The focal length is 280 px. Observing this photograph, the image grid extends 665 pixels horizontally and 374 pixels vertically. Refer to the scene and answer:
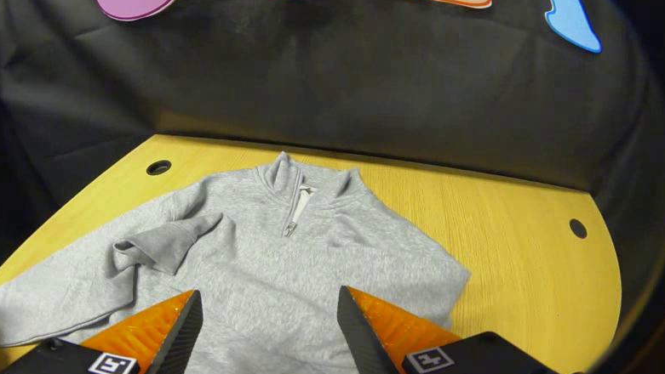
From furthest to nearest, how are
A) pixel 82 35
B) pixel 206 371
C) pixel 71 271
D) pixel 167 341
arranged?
1. pixel 82 35
2. pixel 71 271
3. pixel 206 371
4. pixel 167 341

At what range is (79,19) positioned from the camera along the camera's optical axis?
28.5cm

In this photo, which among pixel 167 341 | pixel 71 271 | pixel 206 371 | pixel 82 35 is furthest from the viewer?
pixel 82 35

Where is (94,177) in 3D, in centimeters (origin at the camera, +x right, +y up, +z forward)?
(-67.7, 3.0, 56.6)

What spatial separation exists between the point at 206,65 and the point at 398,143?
0.399m

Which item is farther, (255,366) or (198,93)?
(198,93)

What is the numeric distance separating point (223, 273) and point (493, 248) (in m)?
0.387

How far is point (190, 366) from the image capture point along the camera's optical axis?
0.618 ft

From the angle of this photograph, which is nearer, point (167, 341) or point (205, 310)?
point (167, 341)

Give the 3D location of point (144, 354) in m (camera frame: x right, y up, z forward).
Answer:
(-0.063, -0.072, 0.064)

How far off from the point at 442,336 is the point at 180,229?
32.4 cm

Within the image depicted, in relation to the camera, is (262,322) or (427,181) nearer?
(262,322)

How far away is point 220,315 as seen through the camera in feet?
0.799

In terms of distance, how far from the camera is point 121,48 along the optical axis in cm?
38.0

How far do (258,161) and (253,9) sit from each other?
33.0 centimetres

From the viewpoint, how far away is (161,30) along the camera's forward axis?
36.1cm

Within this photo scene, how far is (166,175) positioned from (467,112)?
588mm

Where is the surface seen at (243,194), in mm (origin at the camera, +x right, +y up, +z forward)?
(-141, -14, 416)

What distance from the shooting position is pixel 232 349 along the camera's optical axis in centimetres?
21.7

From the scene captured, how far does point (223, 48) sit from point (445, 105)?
405 mm

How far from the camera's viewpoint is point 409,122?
1.526ft

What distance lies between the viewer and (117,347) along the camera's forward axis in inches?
2.44

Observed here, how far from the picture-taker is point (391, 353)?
0.276 ft
